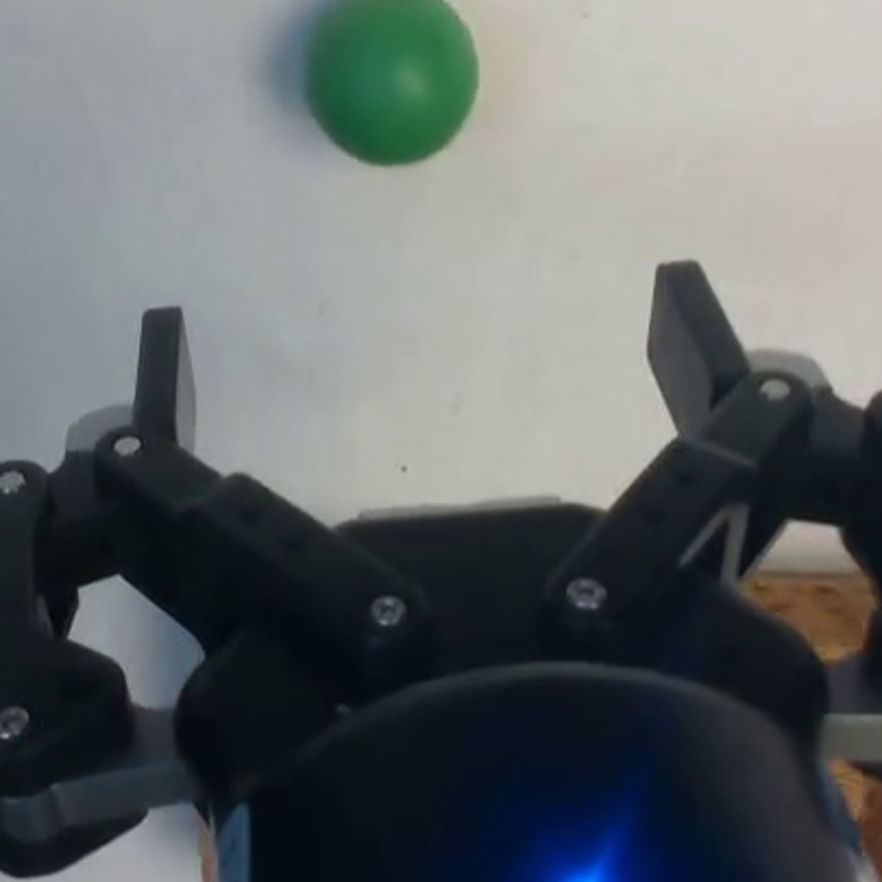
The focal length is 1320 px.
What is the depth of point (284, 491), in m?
0.445
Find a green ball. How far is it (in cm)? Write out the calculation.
Pixel: (390, 59)
Opposite edges: (329, 11), (452, 134)
Apparent span = √((452 − 329)² + (134 − 11)²) = 174 px
Actual span ≈ 4.2 cm
Depth = focal length × actual span ÷ apparent span = 1320 × 4.2 ÷ 174 = 31.9 cm
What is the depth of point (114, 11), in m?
0.341
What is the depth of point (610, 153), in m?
0.368
